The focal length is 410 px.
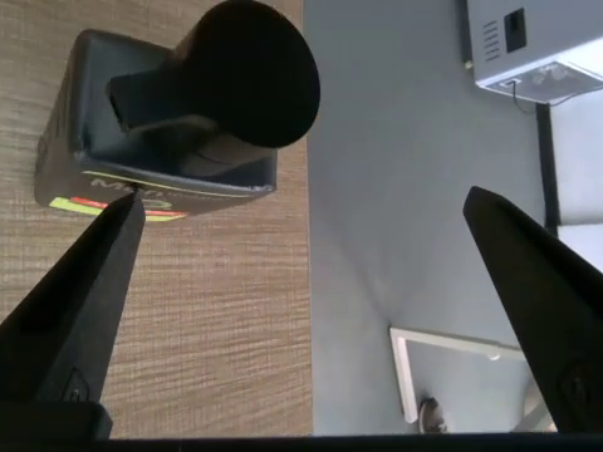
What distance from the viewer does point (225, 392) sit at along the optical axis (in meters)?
0.229

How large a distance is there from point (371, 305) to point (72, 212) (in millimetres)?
1319

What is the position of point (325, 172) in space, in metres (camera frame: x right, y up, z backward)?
(0.077, 0.176, -1.350)

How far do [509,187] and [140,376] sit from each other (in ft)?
7.338

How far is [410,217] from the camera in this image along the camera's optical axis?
1597 mm

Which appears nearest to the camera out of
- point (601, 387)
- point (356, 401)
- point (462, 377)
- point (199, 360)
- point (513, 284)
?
point (601, 387)

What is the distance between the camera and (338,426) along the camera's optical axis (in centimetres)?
131.6

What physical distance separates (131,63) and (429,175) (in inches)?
66.32

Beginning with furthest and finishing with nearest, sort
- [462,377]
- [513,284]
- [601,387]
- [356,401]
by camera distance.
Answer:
[462,377], [356,401], [513,284], [601,387]

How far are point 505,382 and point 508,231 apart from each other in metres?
2.182

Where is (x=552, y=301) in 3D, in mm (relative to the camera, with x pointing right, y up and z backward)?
(53, -16, -90)

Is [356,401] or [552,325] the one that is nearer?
[552,325]

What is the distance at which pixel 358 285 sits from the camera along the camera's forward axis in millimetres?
1404

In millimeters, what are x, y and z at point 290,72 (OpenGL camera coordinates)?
(-3, 36, -95)

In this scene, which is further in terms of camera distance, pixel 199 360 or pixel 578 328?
pixel 199 360

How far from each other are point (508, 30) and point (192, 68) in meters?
2.043

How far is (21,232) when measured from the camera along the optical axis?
18.2 cm

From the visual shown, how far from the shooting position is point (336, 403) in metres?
1.316

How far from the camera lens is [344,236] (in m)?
1.378

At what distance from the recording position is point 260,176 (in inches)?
5.21

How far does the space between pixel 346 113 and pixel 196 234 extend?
1286mm

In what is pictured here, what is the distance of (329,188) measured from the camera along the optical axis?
53.36 inches

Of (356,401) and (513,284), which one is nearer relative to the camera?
(513,284)
